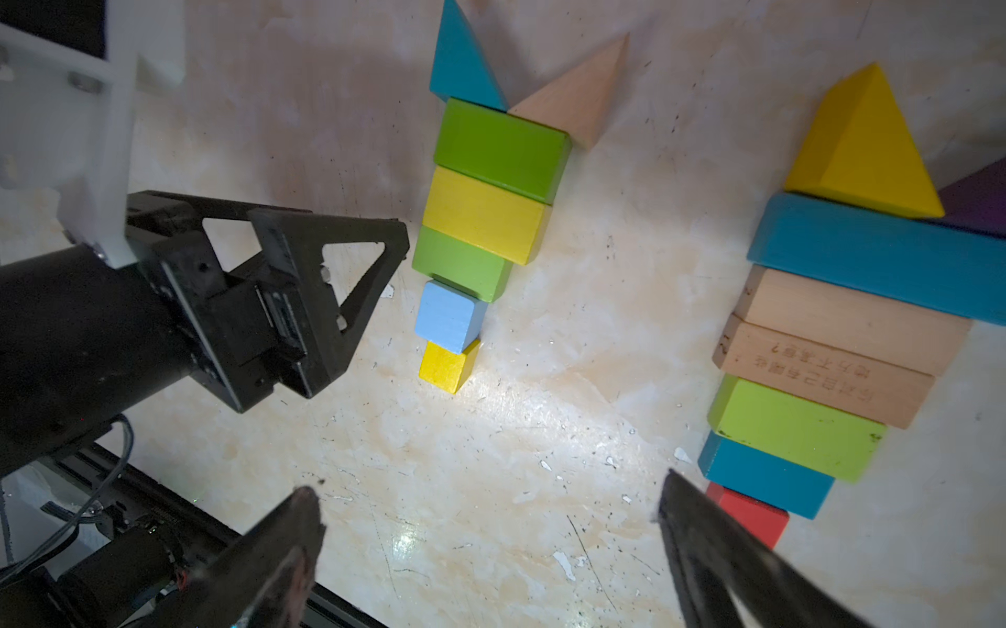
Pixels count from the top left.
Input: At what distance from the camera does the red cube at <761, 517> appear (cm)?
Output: 17.7 cm
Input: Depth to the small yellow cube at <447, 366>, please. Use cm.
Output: 20.3 cm
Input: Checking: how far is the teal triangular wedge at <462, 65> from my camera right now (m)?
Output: 0.169 m
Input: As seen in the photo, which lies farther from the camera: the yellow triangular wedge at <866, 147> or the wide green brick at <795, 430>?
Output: the wide green brick
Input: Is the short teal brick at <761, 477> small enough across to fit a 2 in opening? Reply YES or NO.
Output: YES
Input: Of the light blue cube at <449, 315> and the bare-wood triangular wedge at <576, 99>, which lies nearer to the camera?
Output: the bare-wood triangular wedge
